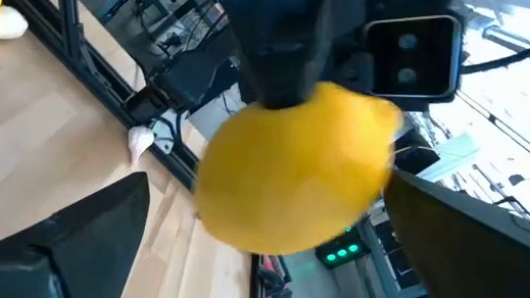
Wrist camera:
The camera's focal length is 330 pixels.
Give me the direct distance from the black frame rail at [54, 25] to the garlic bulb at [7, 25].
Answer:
approx. 106 mm
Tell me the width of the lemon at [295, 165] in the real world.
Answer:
approx. 55 mm
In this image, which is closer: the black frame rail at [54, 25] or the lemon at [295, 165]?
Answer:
the lemon
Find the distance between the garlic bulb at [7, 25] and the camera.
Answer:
approx. 430 mm
